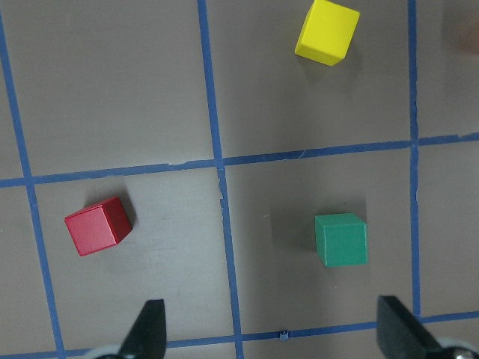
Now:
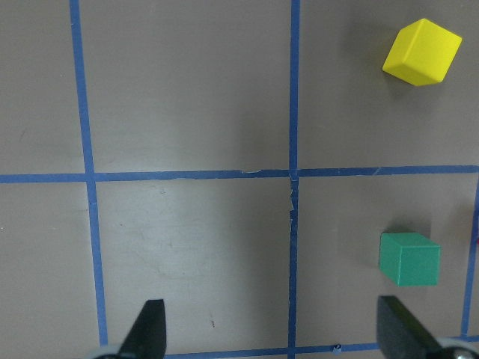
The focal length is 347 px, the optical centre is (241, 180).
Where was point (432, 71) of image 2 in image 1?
[333, 49]
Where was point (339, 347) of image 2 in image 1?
[285, 333]
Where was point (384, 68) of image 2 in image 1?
[296, 52]
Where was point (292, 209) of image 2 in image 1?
[221, 197]
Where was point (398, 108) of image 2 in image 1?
[316, 90]
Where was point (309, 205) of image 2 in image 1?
[238, 192]
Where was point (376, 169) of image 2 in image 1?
[302, 152]
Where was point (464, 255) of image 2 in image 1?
[405, 233]
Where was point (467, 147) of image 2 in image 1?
[393, 123]
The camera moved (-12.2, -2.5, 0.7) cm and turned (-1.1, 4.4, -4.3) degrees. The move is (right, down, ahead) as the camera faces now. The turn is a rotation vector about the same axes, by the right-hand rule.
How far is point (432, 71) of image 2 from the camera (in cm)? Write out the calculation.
Match in image 1: (333, 49)
Lens distortion: small
Without the rotation = (333, 49) rotated by (1.1, -4.4, 4.3) degrees = (315, 50)
Shift in x = 315 − 432 = -117 px
Pixels from centre = 315 − 241 = 74 px
Depth = (focal length × move right − pixels from centre × move ahead) ÷ shift = (347 × (-12.2) − 74 × 0.7) ÷ (-117) = (-4233.4 − 51.8) ÷ (-117) = -4285.2 ÷ (-117) = 36.6 cm
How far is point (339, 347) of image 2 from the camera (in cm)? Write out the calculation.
Match in image 1: (285, 333)
Lens distortion: small
Without the rotation = (285, 333) rotated by (1.1, -4.4, 4.3) degrees = (247, 326)
Shift in x = 247 − 339 = -92 px
Pixels from centre = 247 − 241 = 6 px
Depth = (focal length × move right − pixels from centre × move ahead) ÷ shift = (347 × (-12.2) − 6 × 0.7) ÷ (-92) = (-4233.4 − 4.2) ÷ (-92) = -4237.6 ÷ (-92) = 46.1 cm
